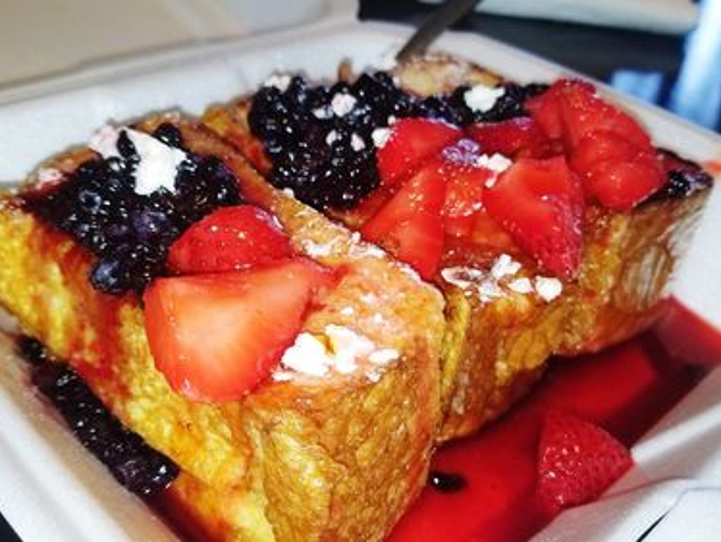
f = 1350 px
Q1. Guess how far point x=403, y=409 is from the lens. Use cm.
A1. 27.0

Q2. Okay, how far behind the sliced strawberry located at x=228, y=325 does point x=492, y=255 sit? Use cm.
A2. 5.4

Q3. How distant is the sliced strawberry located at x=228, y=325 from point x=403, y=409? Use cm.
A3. 4.1

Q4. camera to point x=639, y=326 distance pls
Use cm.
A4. 35.4

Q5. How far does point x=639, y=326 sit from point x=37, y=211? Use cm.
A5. 15.7

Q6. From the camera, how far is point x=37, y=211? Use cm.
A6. 30.3

